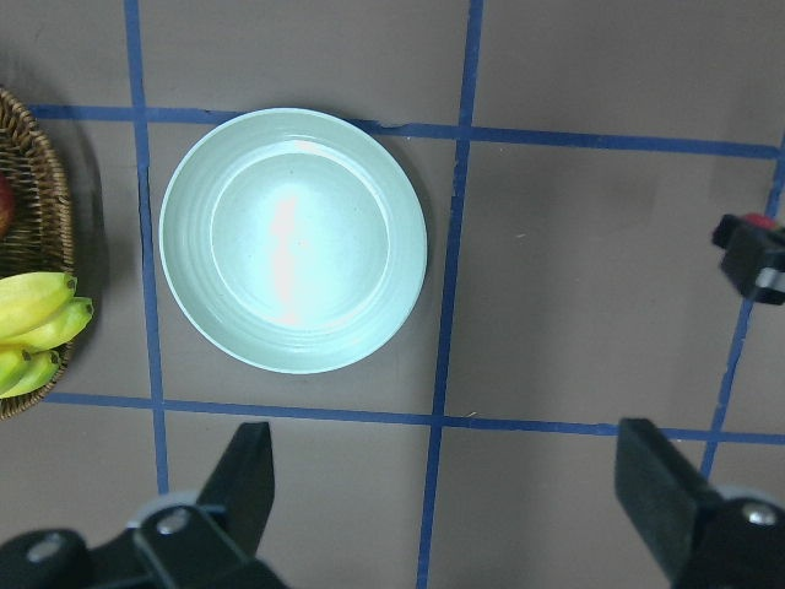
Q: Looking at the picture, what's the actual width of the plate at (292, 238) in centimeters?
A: 19.3 cm
